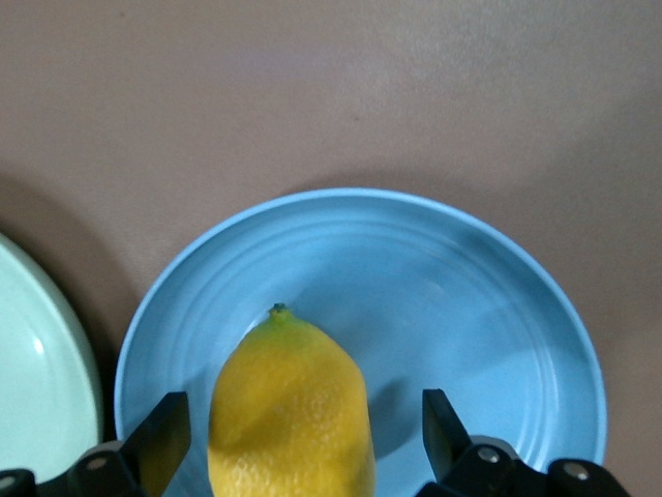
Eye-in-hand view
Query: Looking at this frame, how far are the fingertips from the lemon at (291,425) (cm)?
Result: 4.1 cm
